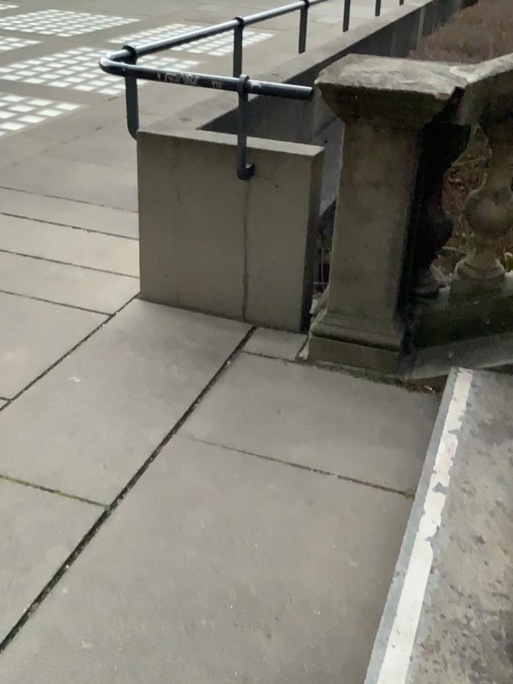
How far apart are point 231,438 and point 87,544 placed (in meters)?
0.68

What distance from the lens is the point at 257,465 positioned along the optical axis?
268 cm

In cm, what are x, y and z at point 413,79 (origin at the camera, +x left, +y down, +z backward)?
(-53, -89, -270)

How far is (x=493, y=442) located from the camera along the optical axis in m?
2.62

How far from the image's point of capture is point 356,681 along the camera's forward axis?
195cm

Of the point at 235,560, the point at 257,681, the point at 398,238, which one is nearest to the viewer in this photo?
the point at 257,681

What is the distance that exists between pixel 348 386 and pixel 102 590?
135 centimetres

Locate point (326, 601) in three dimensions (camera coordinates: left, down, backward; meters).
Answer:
(-0.18, 0.68, -2.17)

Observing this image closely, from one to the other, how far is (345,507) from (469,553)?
448 mm

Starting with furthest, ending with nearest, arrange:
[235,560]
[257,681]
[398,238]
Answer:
1. [398,238]
2. [235,560]
3. [257,681]

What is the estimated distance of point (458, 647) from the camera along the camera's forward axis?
1897mm

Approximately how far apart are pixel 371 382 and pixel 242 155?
1.04m

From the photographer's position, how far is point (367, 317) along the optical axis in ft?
10.4

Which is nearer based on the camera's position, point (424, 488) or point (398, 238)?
point (424, 488)

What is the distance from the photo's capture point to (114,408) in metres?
2.91

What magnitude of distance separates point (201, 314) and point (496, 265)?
127cm

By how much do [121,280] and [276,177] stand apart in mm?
1033

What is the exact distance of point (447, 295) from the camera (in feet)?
10.7

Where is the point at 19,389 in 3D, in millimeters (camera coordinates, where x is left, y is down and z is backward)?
(863, 173, -2962)

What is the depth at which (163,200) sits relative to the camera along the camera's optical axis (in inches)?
136

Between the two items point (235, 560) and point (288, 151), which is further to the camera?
point (288, 151)

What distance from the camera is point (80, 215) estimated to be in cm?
453
